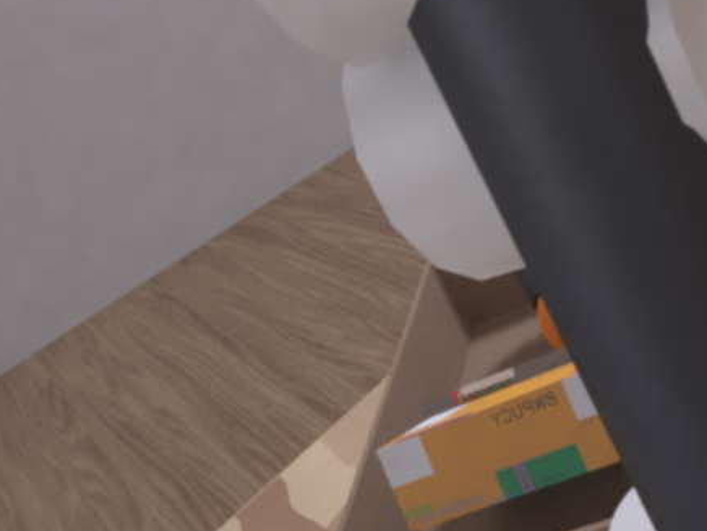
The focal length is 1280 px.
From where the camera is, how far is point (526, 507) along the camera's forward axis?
85.4 cm

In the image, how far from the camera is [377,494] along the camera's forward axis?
880 mm

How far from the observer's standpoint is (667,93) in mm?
315

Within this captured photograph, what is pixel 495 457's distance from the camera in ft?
2.413

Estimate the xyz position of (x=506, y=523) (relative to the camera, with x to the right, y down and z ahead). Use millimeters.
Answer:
(104, 175, 853)

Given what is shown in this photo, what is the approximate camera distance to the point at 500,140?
329mm

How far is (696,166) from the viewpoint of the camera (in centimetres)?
31.9

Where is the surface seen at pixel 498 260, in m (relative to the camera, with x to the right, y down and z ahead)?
(0.044, -0.002, 0.388)

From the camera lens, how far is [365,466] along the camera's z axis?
882mm

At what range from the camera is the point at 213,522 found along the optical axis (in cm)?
253.7

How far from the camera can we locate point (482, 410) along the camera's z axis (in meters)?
0.735
